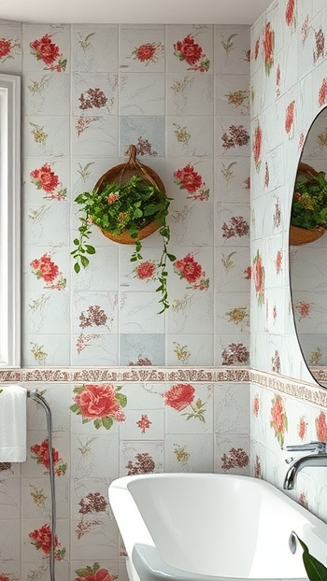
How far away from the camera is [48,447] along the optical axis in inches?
166

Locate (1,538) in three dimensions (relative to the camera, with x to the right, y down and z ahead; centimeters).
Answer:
(-73, 111, 418)

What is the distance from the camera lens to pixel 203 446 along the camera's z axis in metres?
4.31

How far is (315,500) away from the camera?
3.31 meters

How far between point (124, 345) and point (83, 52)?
1.33 meters

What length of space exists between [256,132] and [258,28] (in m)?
0.45

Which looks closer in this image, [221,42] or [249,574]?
[249,574]

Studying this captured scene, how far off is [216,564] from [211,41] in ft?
7.61

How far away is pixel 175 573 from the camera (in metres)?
2.49

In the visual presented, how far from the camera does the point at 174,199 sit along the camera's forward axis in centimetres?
436

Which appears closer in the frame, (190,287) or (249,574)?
(249,574)

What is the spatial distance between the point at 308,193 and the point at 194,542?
1511 mm

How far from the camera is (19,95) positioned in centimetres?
429

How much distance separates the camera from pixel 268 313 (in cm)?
405

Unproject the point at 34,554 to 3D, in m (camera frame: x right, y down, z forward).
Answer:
(-0.58, 1.19, 4.20)

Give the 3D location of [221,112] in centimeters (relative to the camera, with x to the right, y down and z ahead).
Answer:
(26, -81, 440)

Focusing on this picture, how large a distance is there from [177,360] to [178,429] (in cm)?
32

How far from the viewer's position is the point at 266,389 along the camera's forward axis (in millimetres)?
4024

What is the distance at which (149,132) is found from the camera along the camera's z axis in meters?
4.36

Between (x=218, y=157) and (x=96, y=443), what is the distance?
1416 mm
